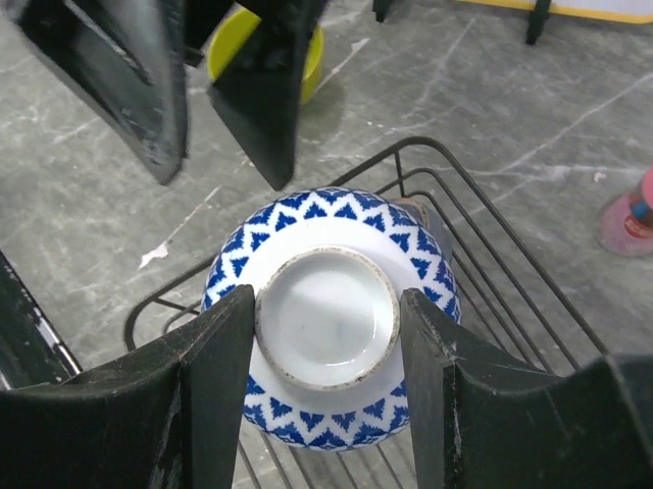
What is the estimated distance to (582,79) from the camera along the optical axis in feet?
1.28

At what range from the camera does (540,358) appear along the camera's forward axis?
33.9 cm

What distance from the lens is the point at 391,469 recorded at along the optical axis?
344mm

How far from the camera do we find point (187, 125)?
162mm

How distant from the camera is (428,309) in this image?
117 mm

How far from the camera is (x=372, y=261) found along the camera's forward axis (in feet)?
0.52

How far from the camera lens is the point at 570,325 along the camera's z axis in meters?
0.34

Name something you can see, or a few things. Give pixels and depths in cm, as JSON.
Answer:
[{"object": "bowl", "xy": [331, 217], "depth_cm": 16.5}]

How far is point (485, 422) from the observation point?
0.199 feet

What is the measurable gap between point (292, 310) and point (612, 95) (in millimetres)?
386

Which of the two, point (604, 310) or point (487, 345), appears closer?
point (487, 345)

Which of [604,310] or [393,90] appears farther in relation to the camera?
[393,90]

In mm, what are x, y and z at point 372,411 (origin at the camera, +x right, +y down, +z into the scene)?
(16, 58, 154)

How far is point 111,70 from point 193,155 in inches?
11.98

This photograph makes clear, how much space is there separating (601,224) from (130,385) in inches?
14.34

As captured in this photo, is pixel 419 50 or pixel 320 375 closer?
pixel 320 375

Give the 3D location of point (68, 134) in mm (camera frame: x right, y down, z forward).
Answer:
(-290, -124, 510)

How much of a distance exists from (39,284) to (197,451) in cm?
46.3
